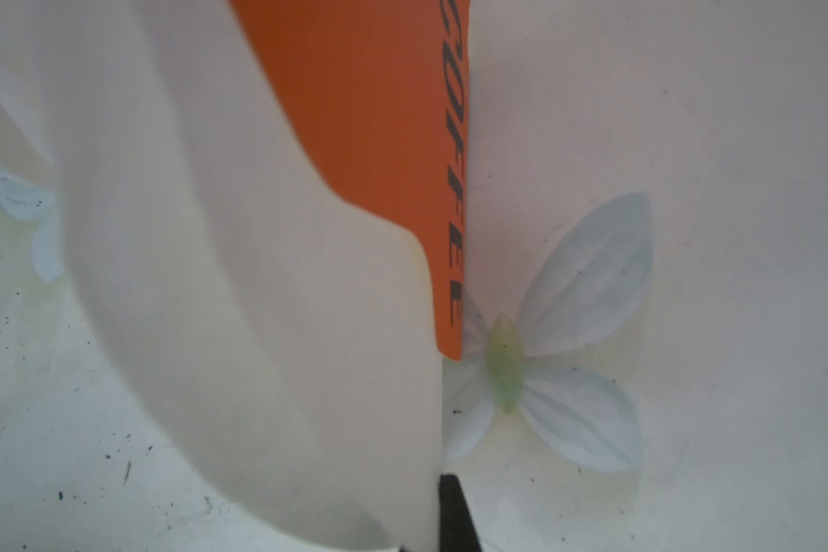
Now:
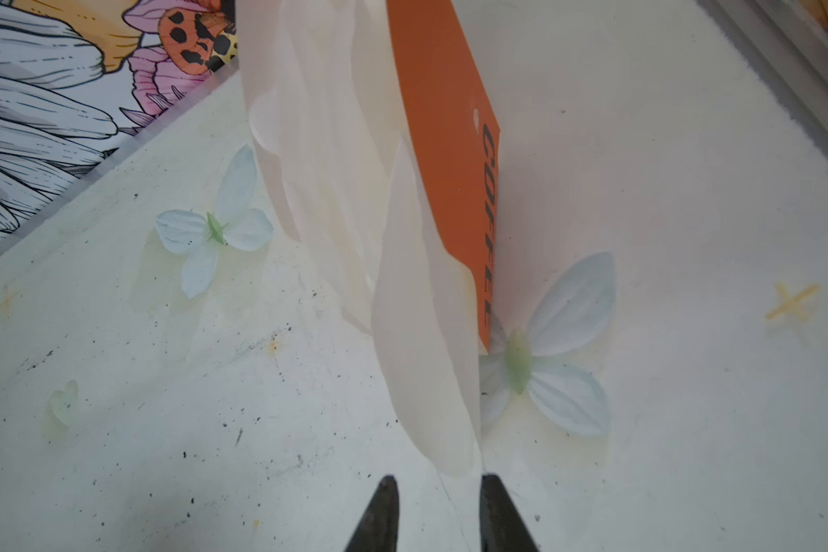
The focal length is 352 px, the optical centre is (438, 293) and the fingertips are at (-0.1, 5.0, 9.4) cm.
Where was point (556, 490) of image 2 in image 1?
[563, 549]
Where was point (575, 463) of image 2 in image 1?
[591, 511]
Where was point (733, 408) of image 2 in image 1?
out of view
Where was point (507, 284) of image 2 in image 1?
[486, 250]
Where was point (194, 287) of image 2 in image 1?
[51, 267]
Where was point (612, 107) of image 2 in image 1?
out of view
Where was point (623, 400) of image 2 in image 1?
[664, 420]
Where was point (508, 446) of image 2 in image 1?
[492, 486]
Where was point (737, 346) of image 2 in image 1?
out of view
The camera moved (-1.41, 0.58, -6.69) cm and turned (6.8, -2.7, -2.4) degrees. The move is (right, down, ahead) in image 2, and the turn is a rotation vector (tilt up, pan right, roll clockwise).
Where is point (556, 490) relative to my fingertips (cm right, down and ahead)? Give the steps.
Match in image 1: (563, 549)
Lens distortion: small
With the camera's turn undone = (563, 549) rotated by (-6.8, 2.7, 2.4) degrees = (583, 631)
Parallax in y = 631 - 490 = 141 px
Pixels from centre = 631 - 293 = 338 px
Depth = (focal length * move down - pixels from centre * move ahead) / parallax = (352 * 0.58 - 338 * (-6.69)) / 141 = (204.16 - (-2261.22)) / 141 = 2465.38 / 141 = 17.5 cm
Right of the camera ≈ 5.8 cm
Down from the camera ≈ 9.2 cm
Offset = (right, down, depth) - fingertips = (5.8, 9.2, 17.5) - (-0.1, 5.0, 9.4) = (5.9, 4.2, 8.1) cm
If I closed now, would that point be between the fingertips? no
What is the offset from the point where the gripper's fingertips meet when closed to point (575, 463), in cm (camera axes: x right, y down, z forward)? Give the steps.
Match in image 1: (591, 511)
Lens distortion: small
With the camera's turn undone = (591, 511) rotated by (-6.8, 2.7, 2.4) degrees = (615, 587)
Parallax in y = 587 - 463 = 124 px
Pixels from centre = 587 - 293 = 294 px
Depth = (focal length * move down - pixels from centre * move ahead) / parallax = (352 * 0.58 - 294 * (-6.69)) / 124 = (204.16 - (-1966.86)) / 124 = 2171.02 / 124 = 17.5 cm
Right of the camera ≈ 6.8 cm
Down from the camera ≈ 7.9 cm
Offset = (right, down, depth) - fingertips = (6.8, 7.9, 17.5) - (-0.1, 5.0, 9.4) = (6.9, 2.9, 8.1) cm
If I closed now, would that point be between the fingertips? no
